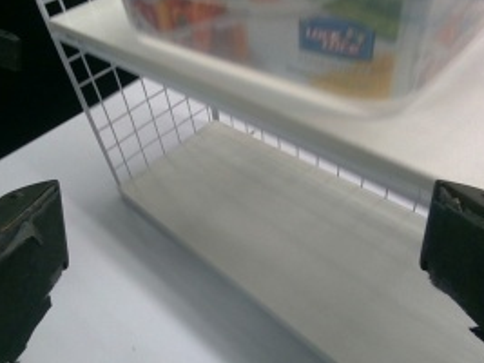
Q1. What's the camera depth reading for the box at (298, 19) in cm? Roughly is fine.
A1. 15 centimeters

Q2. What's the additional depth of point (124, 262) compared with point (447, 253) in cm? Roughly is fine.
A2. 28 centimeters

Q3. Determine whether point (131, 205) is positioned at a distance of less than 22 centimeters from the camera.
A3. no

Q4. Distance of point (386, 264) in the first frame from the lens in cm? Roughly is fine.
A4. 32 centimeters

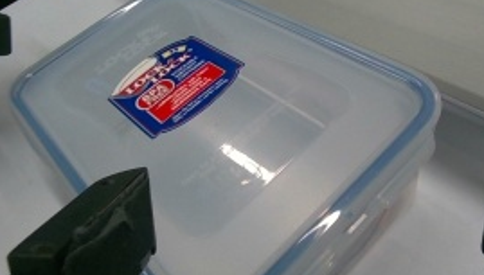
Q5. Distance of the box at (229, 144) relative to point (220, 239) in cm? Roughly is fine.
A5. 4 centimeters

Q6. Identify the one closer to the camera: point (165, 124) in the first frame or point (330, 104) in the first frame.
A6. point (330, 104) in the first frame

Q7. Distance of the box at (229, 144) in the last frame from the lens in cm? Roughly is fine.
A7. 15 centimeters

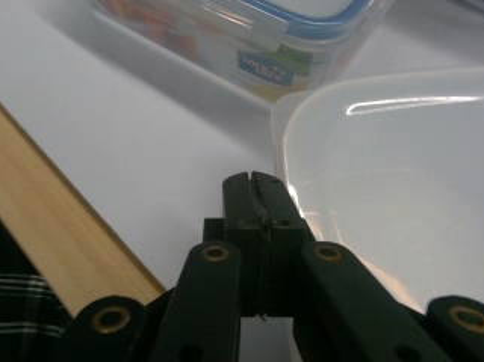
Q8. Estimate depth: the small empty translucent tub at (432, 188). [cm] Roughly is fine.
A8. 17 centimeters

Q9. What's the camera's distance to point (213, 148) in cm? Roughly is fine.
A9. 18 centimeters

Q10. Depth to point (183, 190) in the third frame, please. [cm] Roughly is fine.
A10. 17 centimeters

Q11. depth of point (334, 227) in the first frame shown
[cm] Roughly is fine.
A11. 36 centimeters

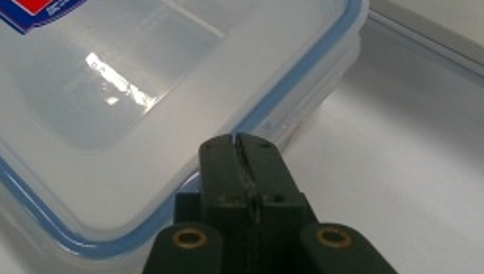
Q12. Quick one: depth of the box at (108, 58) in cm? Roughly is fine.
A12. 13 centimeters

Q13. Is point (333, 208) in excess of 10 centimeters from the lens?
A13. yes

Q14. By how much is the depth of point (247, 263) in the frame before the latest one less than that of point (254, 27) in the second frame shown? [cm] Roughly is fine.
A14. 11 centimeters

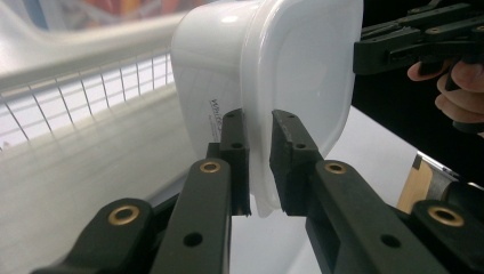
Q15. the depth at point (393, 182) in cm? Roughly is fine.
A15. 41 centimeters

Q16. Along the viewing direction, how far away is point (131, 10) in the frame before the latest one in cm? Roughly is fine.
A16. 14 centimeters

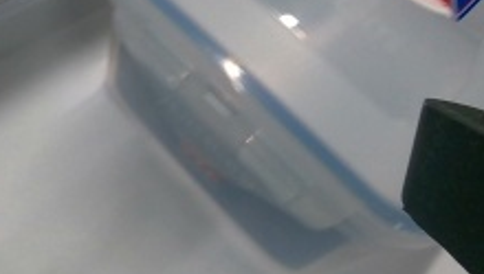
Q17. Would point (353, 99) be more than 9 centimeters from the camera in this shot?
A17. yes

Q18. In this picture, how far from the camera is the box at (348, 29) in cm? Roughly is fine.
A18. 15 centimeters

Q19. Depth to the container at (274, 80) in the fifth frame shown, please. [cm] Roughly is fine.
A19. 13 centimeters

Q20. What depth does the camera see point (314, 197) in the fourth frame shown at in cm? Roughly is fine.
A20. 18 centimeters

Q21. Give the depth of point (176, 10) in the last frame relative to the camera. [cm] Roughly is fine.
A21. 13 centimeters

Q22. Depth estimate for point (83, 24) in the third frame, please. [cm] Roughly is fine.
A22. 22 centimeters

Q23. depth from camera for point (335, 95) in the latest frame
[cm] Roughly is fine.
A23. 14 centimeters

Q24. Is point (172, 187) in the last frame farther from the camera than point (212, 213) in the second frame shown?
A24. yes

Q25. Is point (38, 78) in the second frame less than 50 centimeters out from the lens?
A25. yes

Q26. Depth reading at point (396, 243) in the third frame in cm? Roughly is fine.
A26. 16 centimeters

